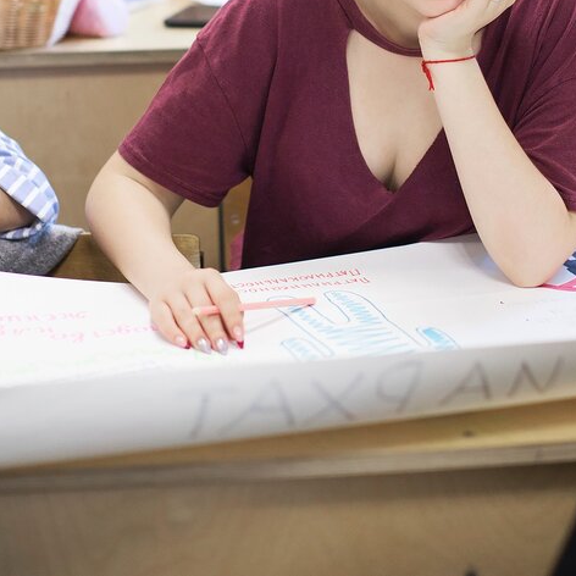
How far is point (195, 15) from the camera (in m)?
2.463
